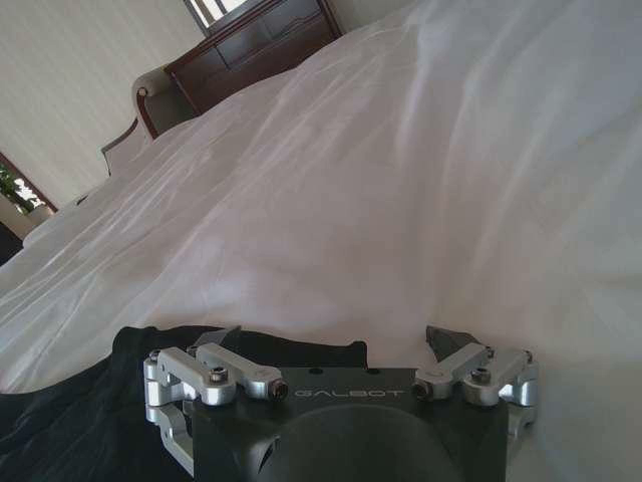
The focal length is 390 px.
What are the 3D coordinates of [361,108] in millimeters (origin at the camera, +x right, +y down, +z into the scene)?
(49, -148, 429)

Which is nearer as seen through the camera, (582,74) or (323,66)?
(582,74)

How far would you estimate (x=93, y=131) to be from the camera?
344.3 cm

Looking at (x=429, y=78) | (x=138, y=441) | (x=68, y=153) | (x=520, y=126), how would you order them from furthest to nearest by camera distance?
(x=68, y=153) > (x=429, y=78) > (x=520, y=126) > (x=138, y=441)

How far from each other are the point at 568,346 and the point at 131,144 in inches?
146.86

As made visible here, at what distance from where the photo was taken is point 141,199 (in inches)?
26.12

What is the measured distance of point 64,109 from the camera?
11.007ft

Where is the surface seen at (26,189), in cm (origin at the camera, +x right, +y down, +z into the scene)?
(-305.6, -57.7, 409.4)

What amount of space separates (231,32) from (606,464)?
111.82 inches

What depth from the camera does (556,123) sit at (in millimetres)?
226

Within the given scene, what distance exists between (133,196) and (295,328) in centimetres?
63.3

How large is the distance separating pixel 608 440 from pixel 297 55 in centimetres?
273.4

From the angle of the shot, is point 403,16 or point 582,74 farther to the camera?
point 403,16

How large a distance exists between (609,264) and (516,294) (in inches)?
1.35

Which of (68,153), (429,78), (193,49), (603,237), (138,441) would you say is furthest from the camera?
(68,153)

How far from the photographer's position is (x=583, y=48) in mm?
275

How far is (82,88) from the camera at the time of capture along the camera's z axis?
3243 millimetres

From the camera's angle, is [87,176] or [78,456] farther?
[87,176]

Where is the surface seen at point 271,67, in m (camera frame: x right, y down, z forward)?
(-0.299, -1.165, 2.583)

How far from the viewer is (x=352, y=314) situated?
8.14 inches

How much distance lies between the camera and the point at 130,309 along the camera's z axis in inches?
12.50

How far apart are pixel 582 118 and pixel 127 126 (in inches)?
148.47

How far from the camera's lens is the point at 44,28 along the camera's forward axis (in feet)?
9.844
